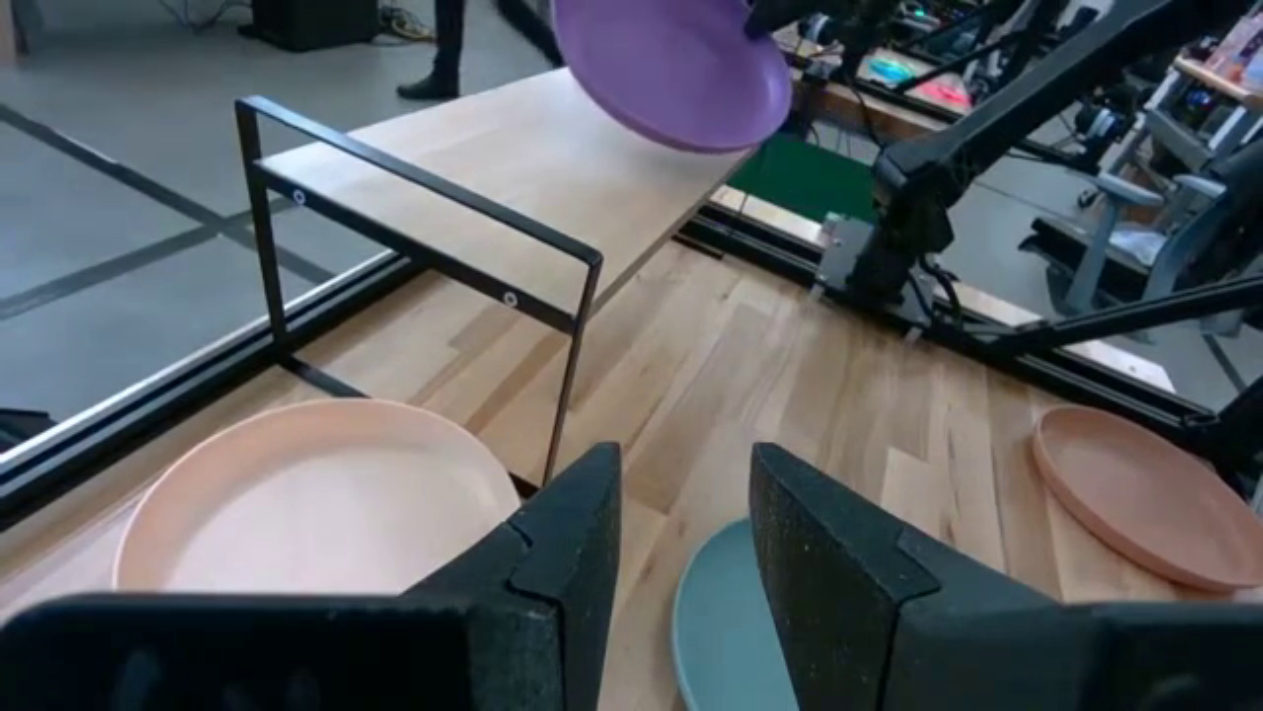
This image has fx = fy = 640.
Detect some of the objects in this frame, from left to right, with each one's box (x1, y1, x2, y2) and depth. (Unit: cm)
terracotta plate: [114, 399, 519, 594], 36.5 cm
teal plate: [671, 519, 797, 711], 34.2 cm
terracotta plate: [1032, 407, 1263, 591], 54.7 cm

